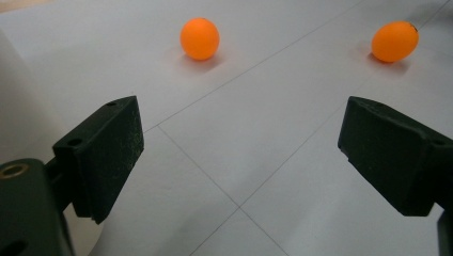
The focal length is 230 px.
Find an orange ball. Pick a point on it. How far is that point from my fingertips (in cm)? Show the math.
Where the fingertips would meet: pixel (236, 118), depth ≈ 10.8 cm
Orange ball: pixel (395, 40), depth ≈ 22.8 cm
Forward = object depth − fingertip depth = 22.8 − 10.8 = 12.0 cm
Right of the fingertips ≈ 16.4 cm
Down from the fingertips ≈ -8.3 cm
Straight-line distance = √(forward² + right² + down²) = √(12.0² + 16.4² + (-8.3)²) = 22.0 cm
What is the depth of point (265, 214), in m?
0.143
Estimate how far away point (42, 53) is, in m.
0.242
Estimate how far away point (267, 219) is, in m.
0.141
